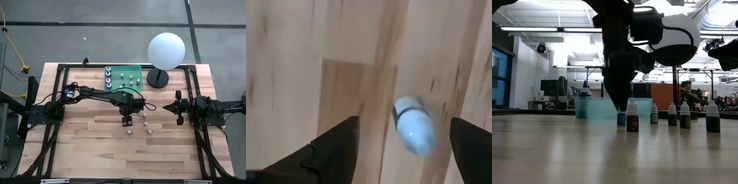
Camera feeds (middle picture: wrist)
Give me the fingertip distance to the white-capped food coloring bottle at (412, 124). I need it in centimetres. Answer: Roughly 0.8 cm.
